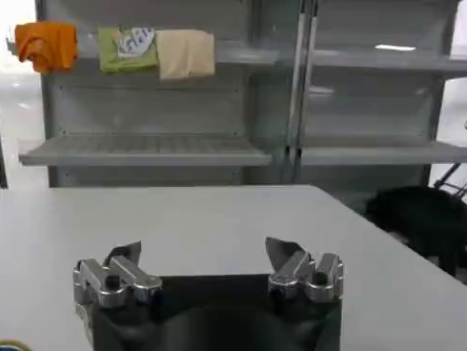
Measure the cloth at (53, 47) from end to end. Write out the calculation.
Physical size ≈ 18.3 cm
Edges: (17, 47), (76, 47)
Apparent size = 76 - 17 = 59 px
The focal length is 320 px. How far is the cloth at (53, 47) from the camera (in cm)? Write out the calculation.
Depth = focal length · physical size / apparent size = 320 · 18.3 / 59 = 99.3 cm
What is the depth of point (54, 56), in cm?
100.5
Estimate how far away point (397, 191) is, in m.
1.437
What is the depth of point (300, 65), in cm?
100.3
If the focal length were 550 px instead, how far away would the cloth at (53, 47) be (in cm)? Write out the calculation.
Depth = focal length · physical size / apparent size = 550 · 18.3 / 59 = 170.6 cm
